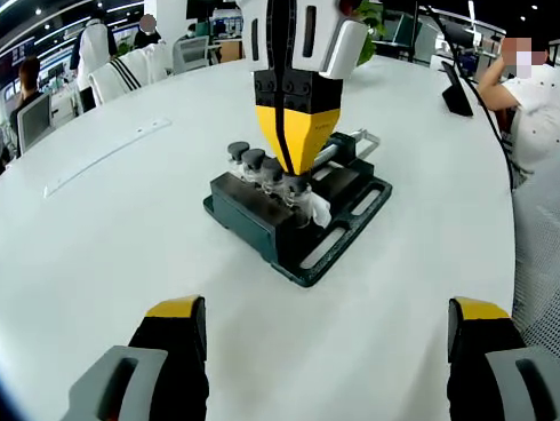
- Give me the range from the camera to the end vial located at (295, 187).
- about 16.0 cm
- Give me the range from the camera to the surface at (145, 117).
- about 48.9 cm
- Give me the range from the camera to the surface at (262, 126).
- about 14.9 cm
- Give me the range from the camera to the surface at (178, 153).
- about 33.2 cm
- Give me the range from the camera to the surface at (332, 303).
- about 15.8 cm
